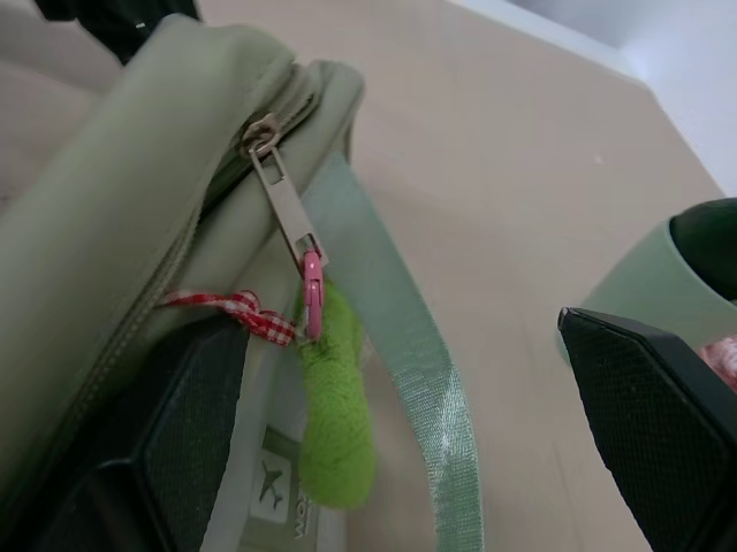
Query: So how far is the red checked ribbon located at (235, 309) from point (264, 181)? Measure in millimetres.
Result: approx 32 millimetres
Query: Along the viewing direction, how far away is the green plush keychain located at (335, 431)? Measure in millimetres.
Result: That's 115 millimetres.
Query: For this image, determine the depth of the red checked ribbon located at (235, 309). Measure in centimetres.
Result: It's roughly 9.6 centimetres from the lens.
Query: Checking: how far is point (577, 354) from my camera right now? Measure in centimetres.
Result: That's 9.5 centimetres.
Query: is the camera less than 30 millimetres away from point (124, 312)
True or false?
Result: False.
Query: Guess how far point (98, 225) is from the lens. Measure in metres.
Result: Approximately 0.072 metres.
